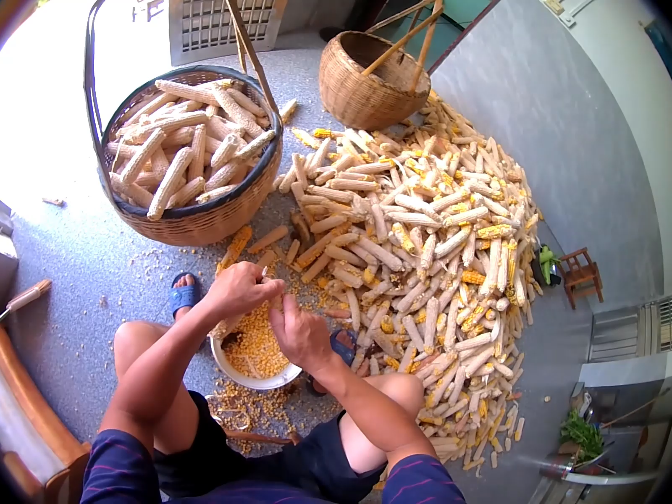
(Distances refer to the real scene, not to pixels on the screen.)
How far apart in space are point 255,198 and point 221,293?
1.036ft

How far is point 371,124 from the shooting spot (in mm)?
1084

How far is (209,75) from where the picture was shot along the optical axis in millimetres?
603

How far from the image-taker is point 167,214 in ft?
1.408

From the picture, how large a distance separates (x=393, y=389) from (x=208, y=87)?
89.5cm

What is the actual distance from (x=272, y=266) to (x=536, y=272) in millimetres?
1818

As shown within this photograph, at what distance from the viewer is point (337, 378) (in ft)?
1.224

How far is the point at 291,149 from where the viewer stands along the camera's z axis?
1062 millimetres

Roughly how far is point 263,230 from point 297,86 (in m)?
0.857

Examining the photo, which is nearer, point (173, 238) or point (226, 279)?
point (226, 279)

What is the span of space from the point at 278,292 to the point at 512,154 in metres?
2.134

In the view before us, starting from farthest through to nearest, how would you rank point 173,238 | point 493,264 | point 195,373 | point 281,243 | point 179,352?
1. point 281,243
2. point 493,264
3. point 195,373
4. point 173,238
5. point 179,352

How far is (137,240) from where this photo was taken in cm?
73.9

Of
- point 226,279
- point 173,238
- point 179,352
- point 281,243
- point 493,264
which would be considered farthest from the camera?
point 281,243

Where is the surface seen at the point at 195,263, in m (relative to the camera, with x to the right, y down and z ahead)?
(-0.495, 0.039, 0.815)

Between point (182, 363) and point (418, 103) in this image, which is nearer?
point (182, 363)

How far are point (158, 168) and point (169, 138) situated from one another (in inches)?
3.58

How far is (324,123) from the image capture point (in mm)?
1163

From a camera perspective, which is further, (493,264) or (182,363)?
(493,264)

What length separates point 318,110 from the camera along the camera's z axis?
46.32 inches

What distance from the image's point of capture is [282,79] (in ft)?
3.795

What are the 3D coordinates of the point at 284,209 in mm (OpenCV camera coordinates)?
(-195, -163, 963)

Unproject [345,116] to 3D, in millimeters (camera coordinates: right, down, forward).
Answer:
(41, -613, 1061)
